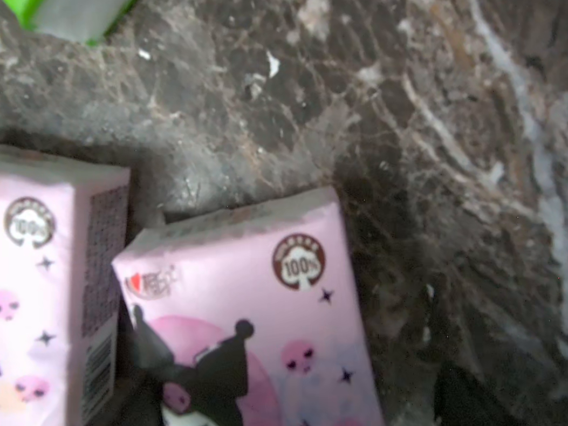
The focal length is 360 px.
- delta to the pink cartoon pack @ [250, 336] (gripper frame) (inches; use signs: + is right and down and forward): [-0.4, -0.9, -0.2]
